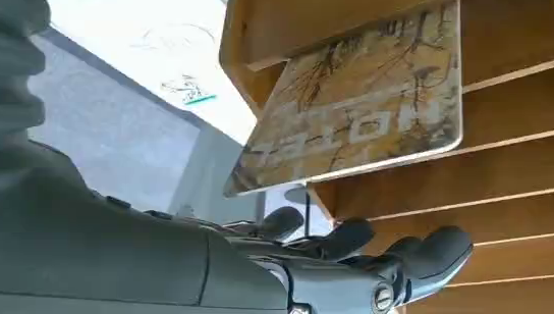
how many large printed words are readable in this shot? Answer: One
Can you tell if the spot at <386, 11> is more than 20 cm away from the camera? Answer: No
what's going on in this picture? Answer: A grey robotic hand is reaching beneath a card printed with HOTEL and bare trees, which is sticking out of a slatted wooden rack.
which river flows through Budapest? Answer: The Danube
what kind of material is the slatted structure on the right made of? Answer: Brown wood
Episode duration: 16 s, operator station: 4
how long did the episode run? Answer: The episode ran for 16 s.
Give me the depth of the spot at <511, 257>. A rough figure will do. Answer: It's 18 cm away.
